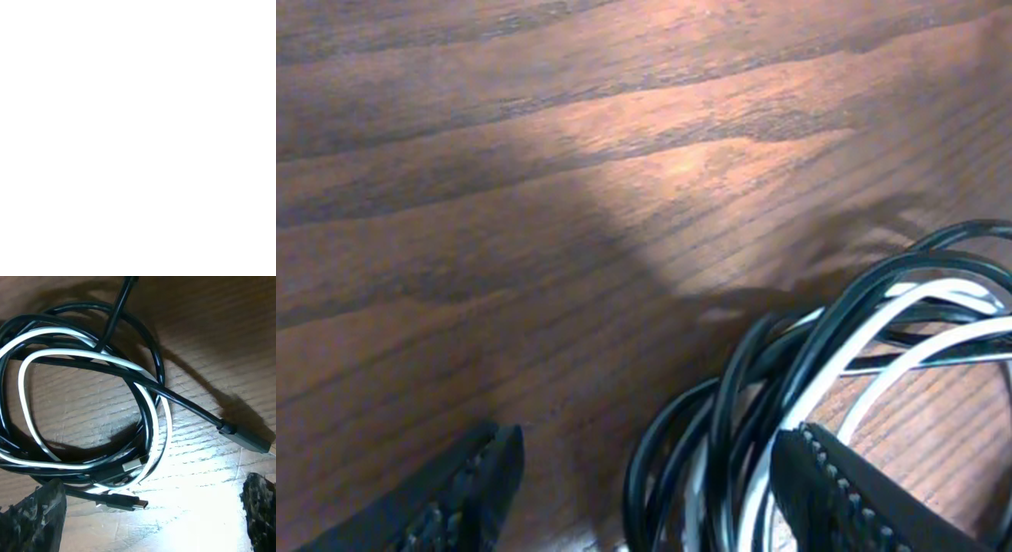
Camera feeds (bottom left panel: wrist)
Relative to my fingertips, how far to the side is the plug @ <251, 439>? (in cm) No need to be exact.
Right 6 cm.
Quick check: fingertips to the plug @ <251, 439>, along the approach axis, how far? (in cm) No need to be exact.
6 cm.
